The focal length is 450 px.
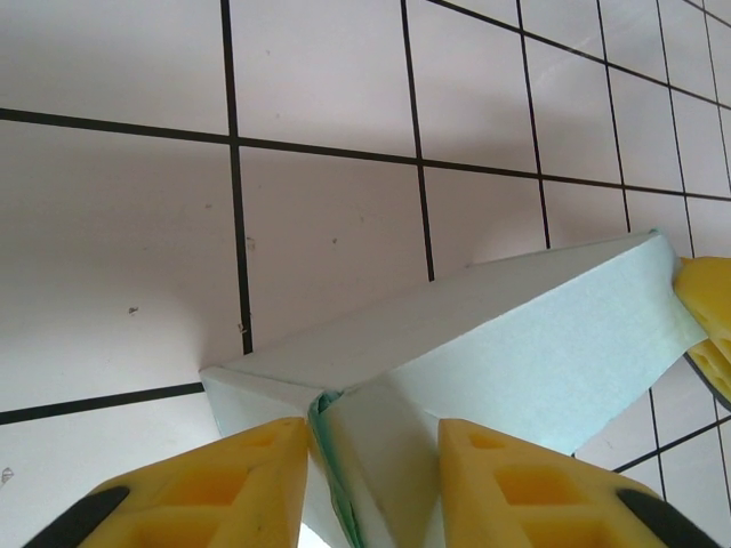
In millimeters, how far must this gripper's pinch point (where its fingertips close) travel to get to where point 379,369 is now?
15

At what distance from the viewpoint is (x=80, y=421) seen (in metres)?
0.152

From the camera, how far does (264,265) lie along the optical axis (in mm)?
192

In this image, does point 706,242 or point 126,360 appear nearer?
point 126,360

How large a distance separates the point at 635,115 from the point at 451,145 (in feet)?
0.707

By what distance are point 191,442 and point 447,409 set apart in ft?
0.371

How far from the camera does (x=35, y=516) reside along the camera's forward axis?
144 mm

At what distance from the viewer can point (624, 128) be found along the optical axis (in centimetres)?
35.7

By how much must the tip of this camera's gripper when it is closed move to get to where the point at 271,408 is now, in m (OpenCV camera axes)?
(-0.023, -0.003, 0.014)

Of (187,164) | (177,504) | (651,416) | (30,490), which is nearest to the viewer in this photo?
(177,504)

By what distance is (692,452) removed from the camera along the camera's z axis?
357mm

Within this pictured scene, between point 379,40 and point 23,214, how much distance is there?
0.183 m

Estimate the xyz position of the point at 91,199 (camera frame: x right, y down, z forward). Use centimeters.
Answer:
(-9.8, -2.8, 16.1)

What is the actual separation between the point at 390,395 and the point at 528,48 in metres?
0.295

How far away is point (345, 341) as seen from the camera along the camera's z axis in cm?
14.3

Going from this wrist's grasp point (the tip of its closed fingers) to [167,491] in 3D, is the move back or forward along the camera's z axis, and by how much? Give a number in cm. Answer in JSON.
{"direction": "back", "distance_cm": 2.9}

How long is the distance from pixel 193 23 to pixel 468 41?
0.541 feet

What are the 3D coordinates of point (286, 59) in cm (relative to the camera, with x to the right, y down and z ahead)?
(-3.6, -10.0, 20.8)

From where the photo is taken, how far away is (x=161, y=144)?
6.92 inches

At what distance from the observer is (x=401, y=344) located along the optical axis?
0.119 metres

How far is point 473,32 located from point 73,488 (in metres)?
0.304

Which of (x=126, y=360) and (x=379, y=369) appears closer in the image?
(x=379, y=369)

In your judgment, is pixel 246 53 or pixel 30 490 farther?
pixel 246 53

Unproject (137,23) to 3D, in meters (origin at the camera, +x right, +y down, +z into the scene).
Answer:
(-0.089, -0.100, 0.176)

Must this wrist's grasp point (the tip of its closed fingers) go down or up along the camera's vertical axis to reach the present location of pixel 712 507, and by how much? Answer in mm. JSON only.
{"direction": "down", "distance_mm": 153}

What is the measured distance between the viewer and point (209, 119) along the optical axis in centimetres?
18.7

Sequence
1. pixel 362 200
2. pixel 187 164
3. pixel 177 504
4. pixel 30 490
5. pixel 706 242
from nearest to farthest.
pixel 177 504
pixel 30 490
pixel 187 164
pixel 362 200
pixel 706 242
